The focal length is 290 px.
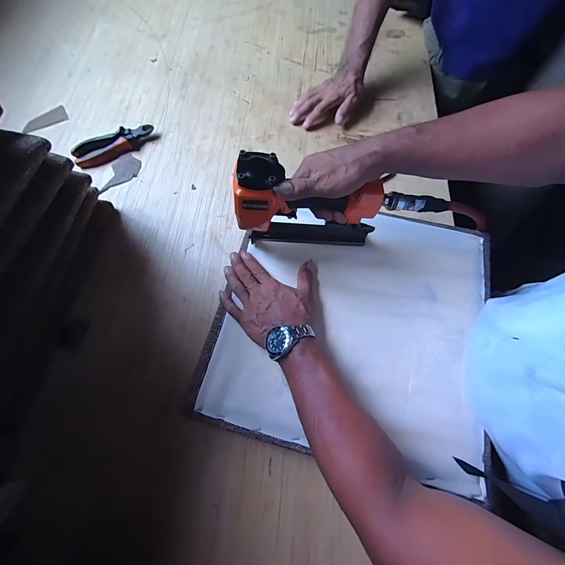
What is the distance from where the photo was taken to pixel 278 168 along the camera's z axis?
354mm

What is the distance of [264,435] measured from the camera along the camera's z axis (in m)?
0.393

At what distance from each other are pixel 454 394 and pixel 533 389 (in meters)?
0.194

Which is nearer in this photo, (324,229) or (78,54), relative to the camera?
(324,229)

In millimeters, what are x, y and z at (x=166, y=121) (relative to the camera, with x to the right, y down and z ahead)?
(-258, -359, 649)

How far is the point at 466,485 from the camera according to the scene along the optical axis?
0.365m

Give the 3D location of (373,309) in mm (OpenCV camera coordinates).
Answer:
(144, 42, 461)

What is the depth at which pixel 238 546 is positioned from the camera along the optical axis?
1.226ft

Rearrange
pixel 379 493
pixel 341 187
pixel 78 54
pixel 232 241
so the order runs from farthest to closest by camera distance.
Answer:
1. pixel 78 54
2. pixel 232 241
3. pixel 341 187
4. pixel 379 493

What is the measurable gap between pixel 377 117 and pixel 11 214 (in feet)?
2.292

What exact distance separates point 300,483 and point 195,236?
0.437 m

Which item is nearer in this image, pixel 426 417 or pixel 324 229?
pixel 426 417

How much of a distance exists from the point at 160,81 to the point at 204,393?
0.721m

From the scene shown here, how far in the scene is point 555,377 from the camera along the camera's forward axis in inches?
8.32

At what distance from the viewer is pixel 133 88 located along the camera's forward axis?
68.9 cm

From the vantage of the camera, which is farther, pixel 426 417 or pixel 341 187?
pixel 426 417

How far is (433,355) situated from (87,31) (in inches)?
43.31

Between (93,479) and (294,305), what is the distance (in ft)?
1.141

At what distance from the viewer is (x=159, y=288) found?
20.16 inches

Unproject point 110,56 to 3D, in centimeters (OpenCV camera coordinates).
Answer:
(-42.9, -56.5, 72.8)

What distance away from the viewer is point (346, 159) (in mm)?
343

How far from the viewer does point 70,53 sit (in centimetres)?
72.0

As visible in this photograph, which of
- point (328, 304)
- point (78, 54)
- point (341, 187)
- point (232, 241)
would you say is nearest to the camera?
point (341, 187)
